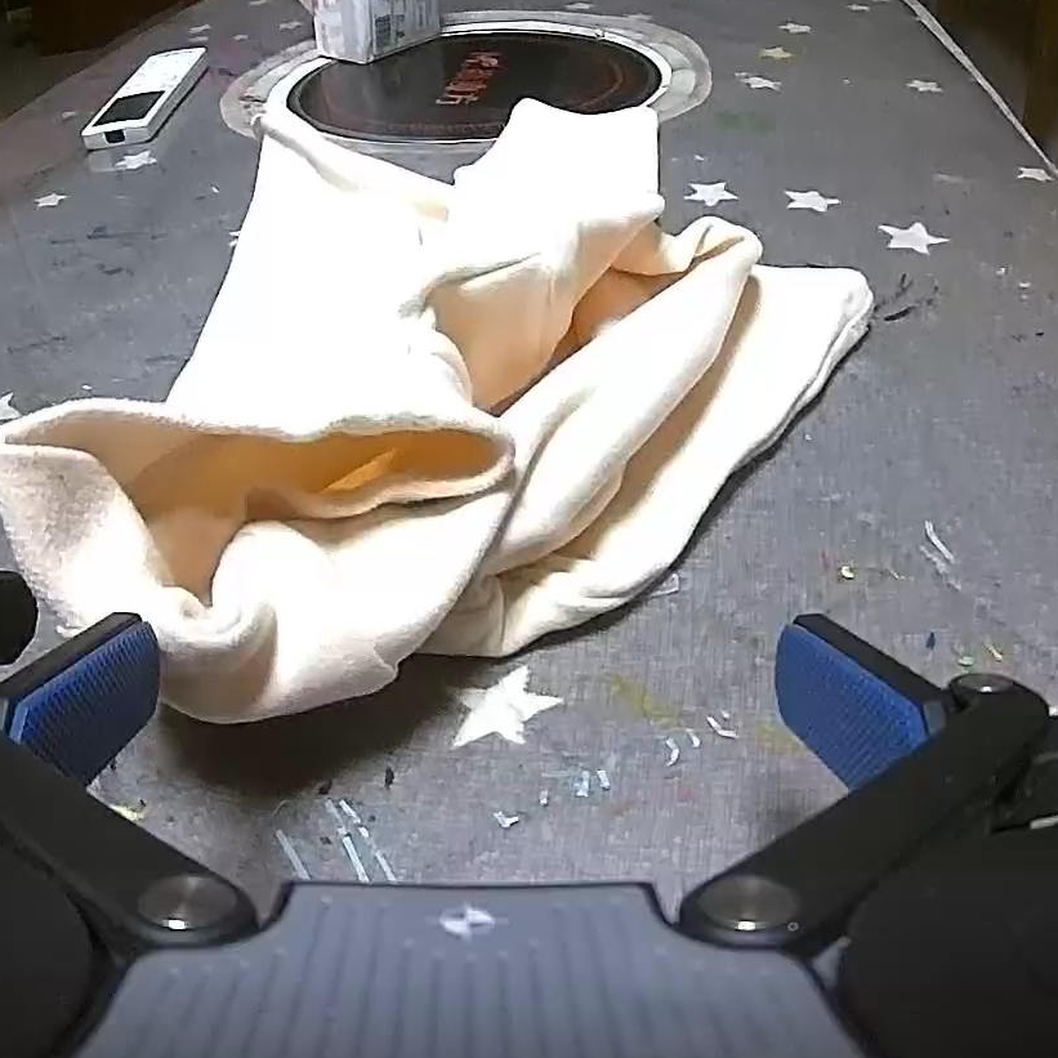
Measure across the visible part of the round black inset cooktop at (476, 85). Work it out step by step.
True size ≈ 24.2 cm
Edges: (290, 94), (663, 76)
Size in pixels = sqrt((663 - 290)^2 + (94 - 76)^2) = 373 px
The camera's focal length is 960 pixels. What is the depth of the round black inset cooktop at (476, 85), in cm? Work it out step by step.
Depth = focal length * true size / size in pixels = 960 * 24.2 / 373 = 62.3 cm
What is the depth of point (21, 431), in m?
0.142
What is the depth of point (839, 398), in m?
0.295
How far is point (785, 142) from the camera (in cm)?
47.2
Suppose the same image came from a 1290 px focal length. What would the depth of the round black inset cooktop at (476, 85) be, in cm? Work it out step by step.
Depth = focal length * true size / size in pixels = 1290 * 24.2 / 373 = 83.7 cm
